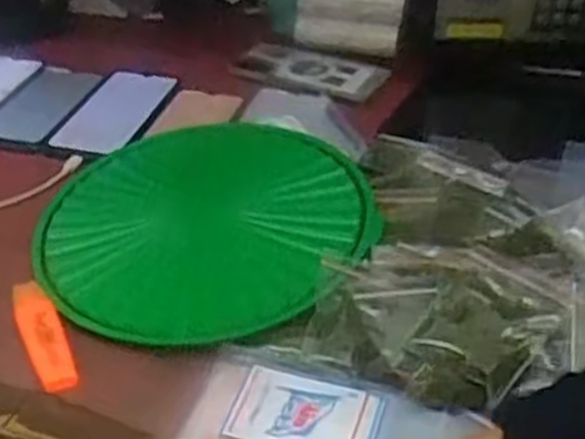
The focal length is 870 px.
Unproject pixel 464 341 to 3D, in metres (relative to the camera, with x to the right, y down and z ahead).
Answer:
(0.103, 0.074, 0.542)

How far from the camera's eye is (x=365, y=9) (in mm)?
955

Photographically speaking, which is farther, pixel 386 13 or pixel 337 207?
pixel 386 13

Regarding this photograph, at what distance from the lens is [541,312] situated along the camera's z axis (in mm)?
558

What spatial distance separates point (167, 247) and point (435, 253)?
0.614 feet

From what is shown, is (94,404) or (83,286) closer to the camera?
(94,404)

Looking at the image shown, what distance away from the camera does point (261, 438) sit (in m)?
0.488

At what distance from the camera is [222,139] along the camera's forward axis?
0.729m

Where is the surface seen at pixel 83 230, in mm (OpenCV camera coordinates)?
(-160, 8, 654)

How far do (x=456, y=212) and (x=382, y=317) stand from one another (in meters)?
0.150

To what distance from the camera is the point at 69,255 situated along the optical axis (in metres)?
0.635

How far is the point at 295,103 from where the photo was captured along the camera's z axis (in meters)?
0.826

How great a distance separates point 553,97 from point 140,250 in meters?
0.555

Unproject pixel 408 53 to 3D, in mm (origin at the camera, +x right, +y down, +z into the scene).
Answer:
(115, -165, 889)

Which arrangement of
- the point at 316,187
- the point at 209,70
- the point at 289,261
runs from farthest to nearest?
1. the point at 209,70
2. the point at 316,187
3. the point at 289,261

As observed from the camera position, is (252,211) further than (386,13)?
No

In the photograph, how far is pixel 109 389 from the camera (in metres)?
0.533

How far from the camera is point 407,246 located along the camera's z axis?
0.617 metres

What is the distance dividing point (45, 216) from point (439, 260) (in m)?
0.295

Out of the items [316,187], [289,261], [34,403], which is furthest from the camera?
[316,187]

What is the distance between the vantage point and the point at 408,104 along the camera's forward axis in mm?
917

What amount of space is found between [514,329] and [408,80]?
1.342ft

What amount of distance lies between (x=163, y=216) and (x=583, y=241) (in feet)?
0.977
